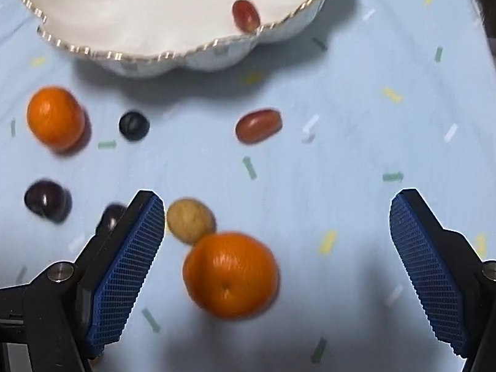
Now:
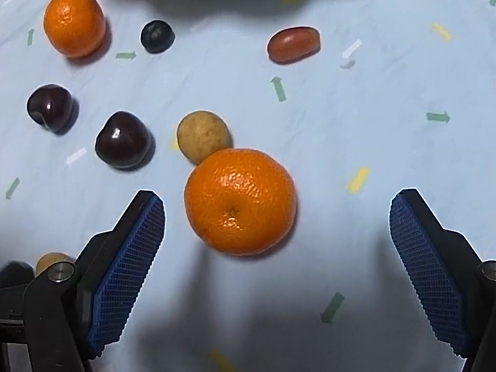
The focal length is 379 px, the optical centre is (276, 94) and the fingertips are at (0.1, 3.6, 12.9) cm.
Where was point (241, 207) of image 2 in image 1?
[233, 283]
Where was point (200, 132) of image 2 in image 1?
[187, 219]
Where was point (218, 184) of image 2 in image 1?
[212, 265]
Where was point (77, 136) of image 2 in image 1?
[75, 224]
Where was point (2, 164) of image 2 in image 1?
[8, 253]
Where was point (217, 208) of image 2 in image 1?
[214, 285]
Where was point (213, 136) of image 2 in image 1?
[199, 222]
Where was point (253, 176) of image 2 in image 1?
[240, 256]
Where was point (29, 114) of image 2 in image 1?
[27, 207]
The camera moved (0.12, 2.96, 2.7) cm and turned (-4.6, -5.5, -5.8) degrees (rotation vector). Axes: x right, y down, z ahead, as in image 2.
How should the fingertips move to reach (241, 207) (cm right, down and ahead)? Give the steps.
In image 1: (233, 283)
Lens distortion: too large to triangulate
Depth by eye: about 14.4 cm
Right of the camera = (x - centre x) * depth / focal length = (241 - 276) * 14.4 / 379 = -1.3 cm
Down from the camera = (y - centre y) * depth / focal length = (207 - 94) * 14.4 / 379 = 4.3 cm
From the fingertips = (right, down, depth) - fingertips = (-1.3, 4.3, 14.4) - (0.1, 3.6, 12.9) = (-1.4, 0.7, 1.5) cm
Is that point where the fingertips would close? maybe
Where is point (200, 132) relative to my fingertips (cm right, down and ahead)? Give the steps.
In image 1: (187, 219)
Lens distortion: too large to triangulate
Depth by eye: about 17.8 cm
Right of the camera = (x - centre x) * depth / focal length = (200 - 276) * 17.8 / 379 = -3.6 cm
Down from the camera = (y - centre y) * depth / focal length = (132 - 94) * 17.8 / 379 = 1.8 cm
From the fingertips = (right, down, depth) - fingertips = (-3.6, 1.8, 17.8) - (0.1, 3.6, 12.9) = (-3.7, -1.8, 4.9) cm
Is that point where the fingertips would close? no
